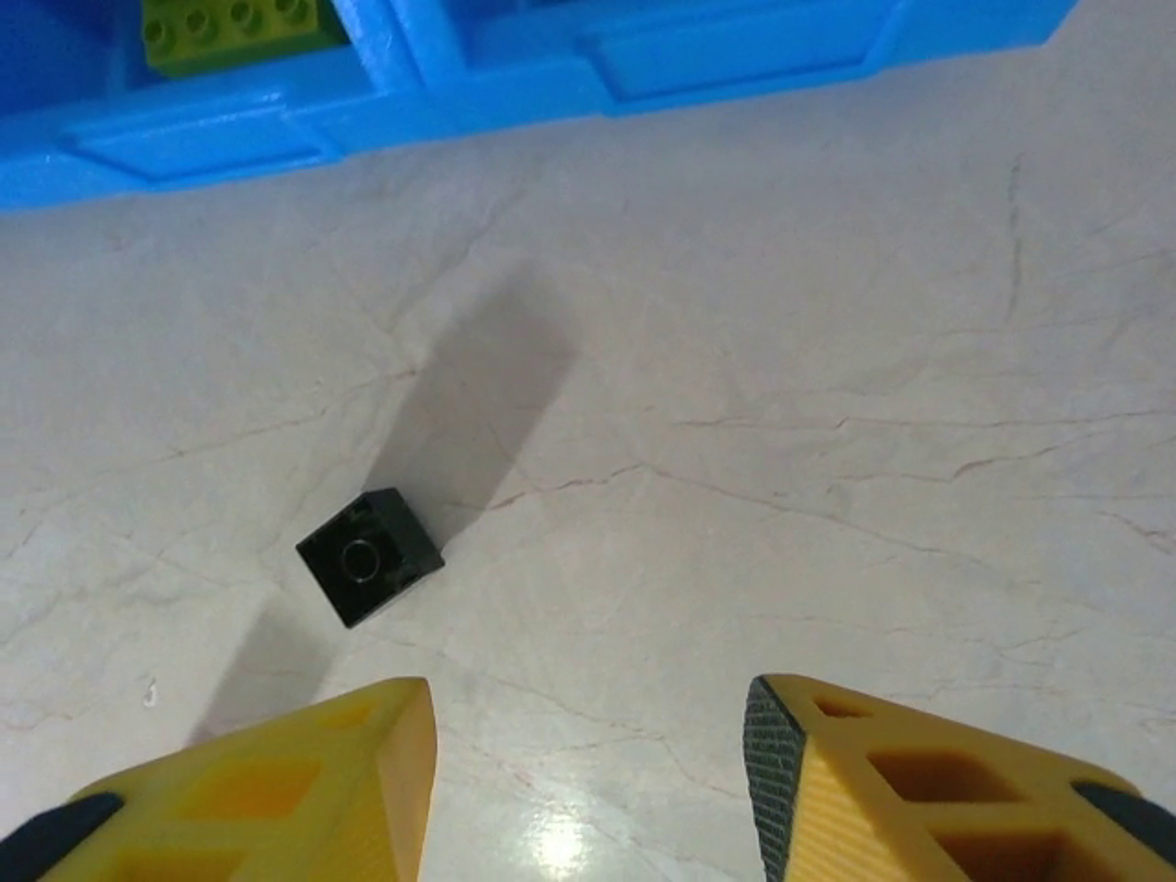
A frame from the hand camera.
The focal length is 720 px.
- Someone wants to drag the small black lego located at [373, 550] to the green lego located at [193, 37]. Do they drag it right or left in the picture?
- Left
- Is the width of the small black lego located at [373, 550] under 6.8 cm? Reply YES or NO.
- YES
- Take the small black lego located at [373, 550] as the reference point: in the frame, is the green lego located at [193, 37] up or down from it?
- Up
